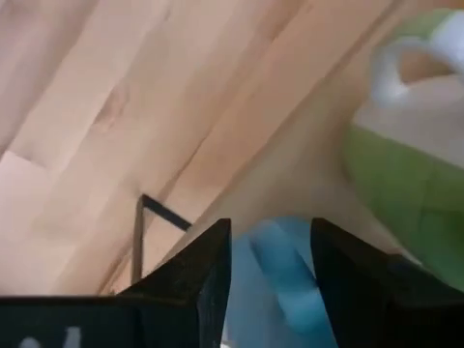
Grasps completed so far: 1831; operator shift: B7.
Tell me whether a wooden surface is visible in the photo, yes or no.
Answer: Yes, it is.
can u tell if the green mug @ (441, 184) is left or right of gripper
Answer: Right.
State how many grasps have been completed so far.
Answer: So far, 1831 grasps have been completed.
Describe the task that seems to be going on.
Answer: The gripper seems to be grasping or placing a blue object, possibly a mug, on a wooden surface.
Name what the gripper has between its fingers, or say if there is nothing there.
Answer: Part of a blue object, possibly a mug handle
